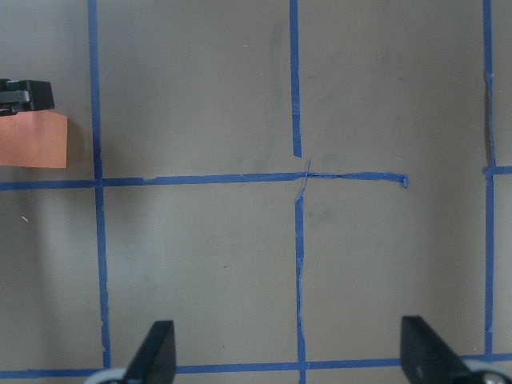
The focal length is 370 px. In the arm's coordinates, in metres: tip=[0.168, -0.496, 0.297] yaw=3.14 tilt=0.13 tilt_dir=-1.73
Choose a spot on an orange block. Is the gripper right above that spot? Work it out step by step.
Orange block: at (31, 140)
Where the gripper would land: (265, 244)
Error right in the image ≈ -0.245 m
Error up in the image ≈ 0.126 m
Image right, in the arm's axes = (cos(yaw), sin(yaw)) = (cos(3.14), sin(3.14)) = (-1.000, 0.002)
Image up, in the arm's axes = (-sin(yaw), cos(yaw)) = (-0.002, -1.000)
Move = error right * image right + error up * image up = -0.245 * (-1.000, 0.002) + 0.126 * (-0.002, -1.000) = (0.245, -0.126) m
Target = tip + move = (0.168, -0.496) + (0.245, -0.126) = (0.413, -0.622) m
Length of the move = sqrt(0.245^2 + (-0.126)^2) = 0.276 m
Lined up (within 0.02 m)? 0.276 >= 0.02, so no
